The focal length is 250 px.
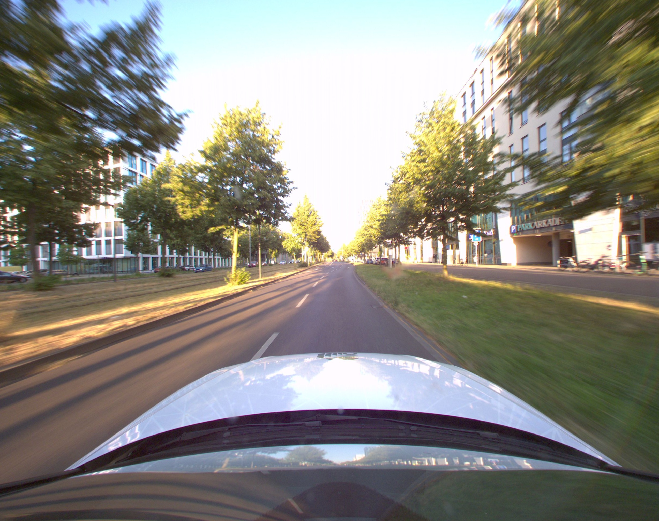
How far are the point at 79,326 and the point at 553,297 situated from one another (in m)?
11.9

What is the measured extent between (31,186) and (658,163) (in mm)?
22696

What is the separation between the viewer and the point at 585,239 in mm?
18899

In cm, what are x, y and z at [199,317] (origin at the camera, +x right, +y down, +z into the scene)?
(-366, 158, 672)

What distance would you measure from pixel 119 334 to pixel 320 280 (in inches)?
539

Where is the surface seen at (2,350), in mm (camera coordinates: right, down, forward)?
(-5078, 1382, 3775)

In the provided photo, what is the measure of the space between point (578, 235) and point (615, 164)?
71.1 ft

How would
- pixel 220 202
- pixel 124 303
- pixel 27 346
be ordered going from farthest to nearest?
pixel 220 202 → pixel 124 303 → pixel 27 346

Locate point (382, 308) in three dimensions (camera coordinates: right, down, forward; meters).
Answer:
(1.54, 1.55, 7.79)

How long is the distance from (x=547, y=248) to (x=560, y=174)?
29238 millimetres

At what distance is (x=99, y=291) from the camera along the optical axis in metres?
13.2

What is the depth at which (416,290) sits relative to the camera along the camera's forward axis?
10.7 metres

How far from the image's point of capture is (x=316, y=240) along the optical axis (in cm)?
5171

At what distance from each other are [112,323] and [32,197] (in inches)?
563

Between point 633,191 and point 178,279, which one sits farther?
point 178,279

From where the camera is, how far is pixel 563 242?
91.9 feet

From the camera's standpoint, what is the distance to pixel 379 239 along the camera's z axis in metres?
31.5

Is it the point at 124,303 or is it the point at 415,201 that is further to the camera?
the point at 415,201

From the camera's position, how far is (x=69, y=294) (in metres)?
12.3

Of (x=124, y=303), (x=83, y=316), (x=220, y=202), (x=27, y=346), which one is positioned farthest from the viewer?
(x=220, y=202)

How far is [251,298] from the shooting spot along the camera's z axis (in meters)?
9.98

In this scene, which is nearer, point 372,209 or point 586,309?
point 586,309

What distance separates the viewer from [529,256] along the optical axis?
2767 cm
